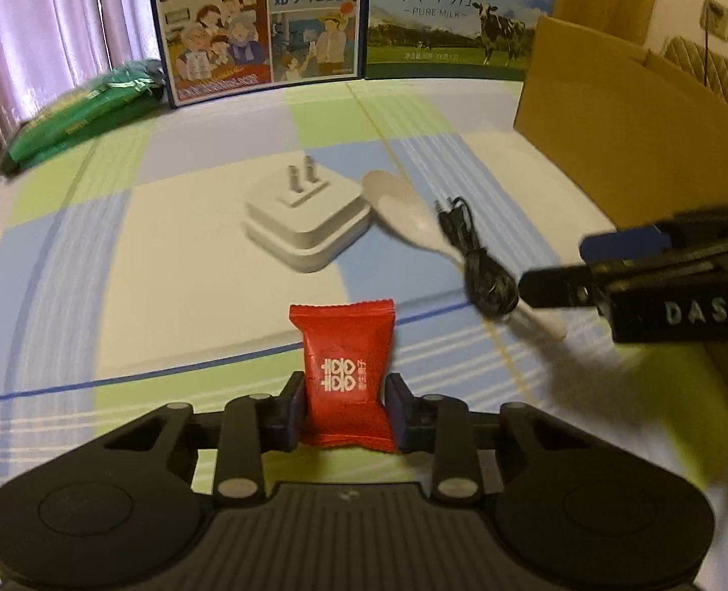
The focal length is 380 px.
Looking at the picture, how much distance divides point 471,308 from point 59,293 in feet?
0.865

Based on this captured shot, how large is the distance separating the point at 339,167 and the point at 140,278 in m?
0.166

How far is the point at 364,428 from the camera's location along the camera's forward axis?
143 millimetres

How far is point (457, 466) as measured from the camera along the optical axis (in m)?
0.069

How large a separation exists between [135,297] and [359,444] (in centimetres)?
15.5

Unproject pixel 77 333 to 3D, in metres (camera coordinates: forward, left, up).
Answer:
(0.176, 0.170, -0.024)

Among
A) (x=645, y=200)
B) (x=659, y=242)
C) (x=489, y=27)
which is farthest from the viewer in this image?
(x=489, y=27)

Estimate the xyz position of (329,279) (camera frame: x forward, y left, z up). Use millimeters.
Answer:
(212, 19, 9)

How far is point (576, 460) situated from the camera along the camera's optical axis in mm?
63

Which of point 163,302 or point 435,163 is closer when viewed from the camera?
point 163,302

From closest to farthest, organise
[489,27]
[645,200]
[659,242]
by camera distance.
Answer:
1. [659,242]
2. [645,200]
3. [489,27]

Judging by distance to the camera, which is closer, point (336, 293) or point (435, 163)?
point (336, 293)

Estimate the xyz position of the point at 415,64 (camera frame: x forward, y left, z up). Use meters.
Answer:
(0.395, -0.065, 0.282)

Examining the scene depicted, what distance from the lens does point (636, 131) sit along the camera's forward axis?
0.206 metres

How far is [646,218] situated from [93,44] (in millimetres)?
1438

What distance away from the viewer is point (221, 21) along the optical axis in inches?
11.28

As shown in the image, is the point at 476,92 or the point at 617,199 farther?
the point at 476,92

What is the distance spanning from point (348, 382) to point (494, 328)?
0.312ft

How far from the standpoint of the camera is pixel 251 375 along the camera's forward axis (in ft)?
0.571

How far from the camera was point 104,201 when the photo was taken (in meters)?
0.246

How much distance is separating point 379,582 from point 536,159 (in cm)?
35.7

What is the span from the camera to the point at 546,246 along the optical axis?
241 mm

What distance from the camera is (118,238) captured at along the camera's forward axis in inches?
8.79
